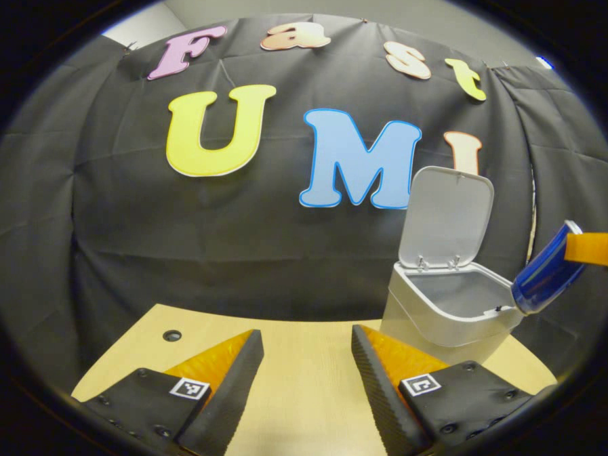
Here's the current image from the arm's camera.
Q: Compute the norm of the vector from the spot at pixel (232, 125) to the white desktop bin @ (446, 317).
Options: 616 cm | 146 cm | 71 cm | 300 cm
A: 71 cm
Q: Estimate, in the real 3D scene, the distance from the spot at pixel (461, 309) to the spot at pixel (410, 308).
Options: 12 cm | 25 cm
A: 25 cm
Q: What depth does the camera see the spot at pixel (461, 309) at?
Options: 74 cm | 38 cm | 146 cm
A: 38 cm
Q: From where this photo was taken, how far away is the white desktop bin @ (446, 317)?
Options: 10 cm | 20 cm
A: 20 cm
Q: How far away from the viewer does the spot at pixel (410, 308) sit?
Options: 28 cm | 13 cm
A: 28 cm
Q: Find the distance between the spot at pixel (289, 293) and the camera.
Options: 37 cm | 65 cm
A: 65 cm
